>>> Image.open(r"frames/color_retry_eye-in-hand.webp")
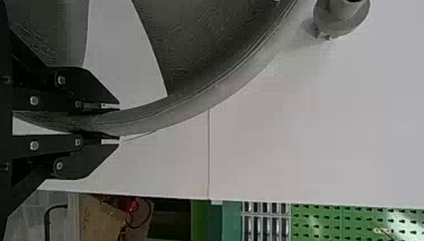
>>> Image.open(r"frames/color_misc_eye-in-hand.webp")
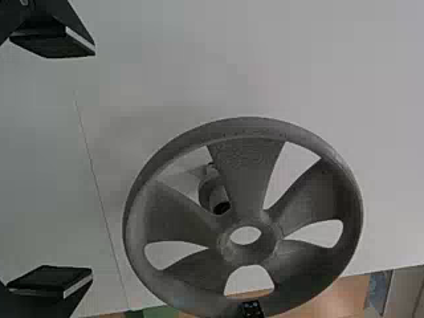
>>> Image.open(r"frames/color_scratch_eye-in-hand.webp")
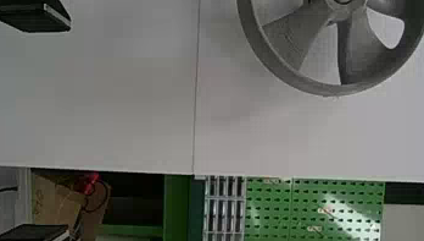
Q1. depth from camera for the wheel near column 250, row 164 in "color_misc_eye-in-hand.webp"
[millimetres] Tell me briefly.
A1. Roughly 308 millimetres from the viewpoint.

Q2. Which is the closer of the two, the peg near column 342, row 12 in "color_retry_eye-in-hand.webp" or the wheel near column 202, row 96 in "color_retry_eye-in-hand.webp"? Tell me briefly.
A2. The wheel, it seems.

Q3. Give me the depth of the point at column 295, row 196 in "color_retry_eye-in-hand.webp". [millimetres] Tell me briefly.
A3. It's 403 millimetres away.

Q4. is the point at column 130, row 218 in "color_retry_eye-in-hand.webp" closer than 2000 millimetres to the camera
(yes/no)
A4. Yes

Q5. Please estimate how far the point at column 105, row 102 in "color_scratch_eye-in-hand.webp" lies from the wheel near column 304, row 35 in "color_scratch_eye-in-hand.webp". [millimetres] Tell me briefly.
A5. roughly 346 millimetres

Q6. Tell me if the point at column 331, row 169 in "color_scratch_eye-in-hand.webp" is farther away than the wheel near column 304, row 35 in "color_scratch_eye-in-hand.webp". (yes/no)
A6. Yes

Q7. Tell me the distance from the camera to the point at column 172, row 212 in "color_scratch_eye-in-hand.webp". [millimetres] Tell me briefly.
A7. About 605 millimetres from the camera.

